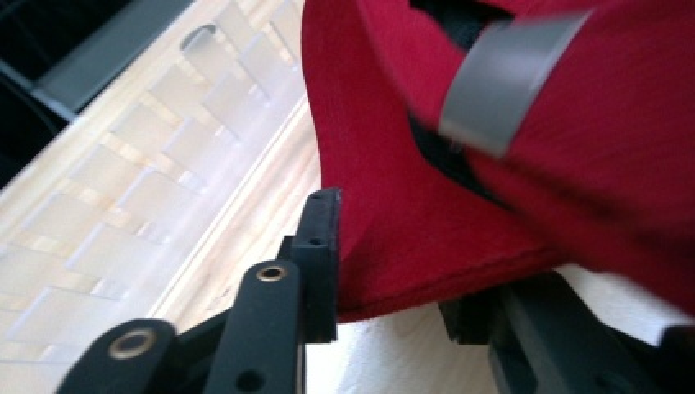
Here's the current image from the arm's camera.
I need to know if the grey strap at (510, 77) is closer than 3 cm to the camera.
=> No
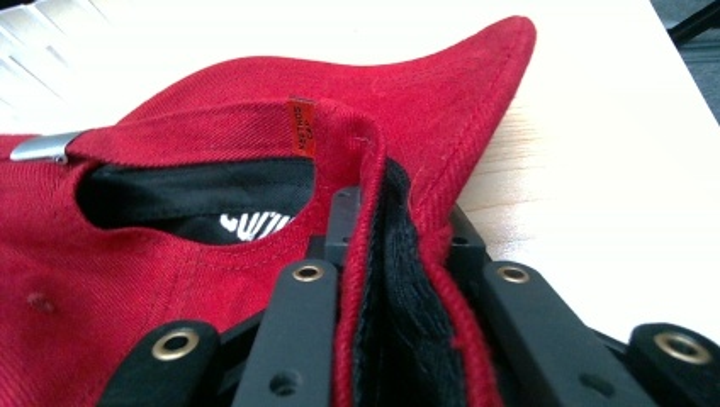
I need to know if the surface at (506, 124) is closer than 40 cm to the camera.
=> Yes
